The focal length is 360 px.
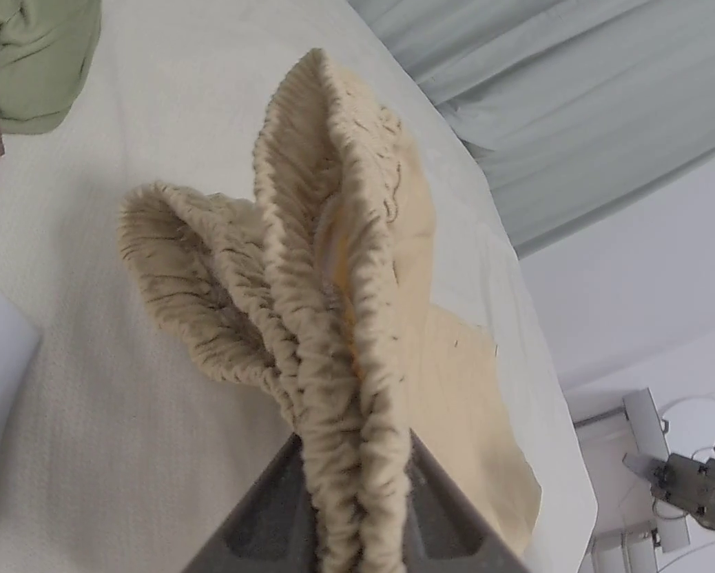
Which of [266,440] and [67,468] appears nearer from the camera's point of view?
[67,468]

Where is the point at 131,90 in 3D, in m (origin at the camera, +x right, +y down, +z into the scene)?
(-0.134, -0.112, 0.167)

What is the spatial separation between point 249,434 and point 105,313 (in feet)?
0.29

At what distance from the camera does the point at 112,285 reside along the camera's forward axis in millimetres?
135

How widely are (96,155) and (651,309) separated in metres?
2.49

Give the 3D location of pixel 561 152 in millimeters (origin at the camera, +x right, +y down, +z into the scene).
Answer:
(972, -606, 1478)

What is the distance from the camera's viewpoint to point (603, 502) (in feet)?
6.42

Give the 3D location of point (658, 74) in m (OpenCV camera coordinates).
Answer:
(1.299, -0.849, 1.074)

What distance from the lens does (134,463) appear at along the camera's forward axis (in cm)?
11.8

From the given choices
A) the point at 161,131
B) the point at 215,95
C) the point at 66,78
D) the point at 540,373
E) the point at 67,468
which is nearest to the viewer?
the point at 67,468

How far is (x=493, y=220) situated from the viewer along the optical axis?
3.789ft

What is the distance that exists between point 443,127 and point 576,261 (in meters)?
1.40

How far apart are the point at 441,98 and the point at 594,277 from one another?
4.841ft

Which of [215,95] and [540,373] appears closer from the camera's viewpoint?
[215,95]

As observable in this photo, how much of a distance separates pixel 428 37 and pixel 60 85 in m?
1.25

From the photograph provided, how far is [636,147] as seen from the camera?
143.9 cm

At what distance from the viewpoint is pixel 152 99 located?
0.18 meters

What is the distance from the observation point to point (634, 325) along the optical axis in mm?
1841

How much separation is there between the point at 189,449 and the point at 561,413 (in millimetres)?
993

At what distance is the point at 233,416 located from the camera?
163 mm

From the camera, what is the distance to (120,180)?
15.0cm

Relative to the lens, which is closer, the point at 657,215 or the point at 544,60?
the point at 544,60

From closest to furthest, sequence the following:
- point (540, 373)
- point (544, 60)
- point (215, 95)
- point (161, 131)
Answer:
point (161, 131)
point (215, 95)
point (540, 373)
point (544, 60)
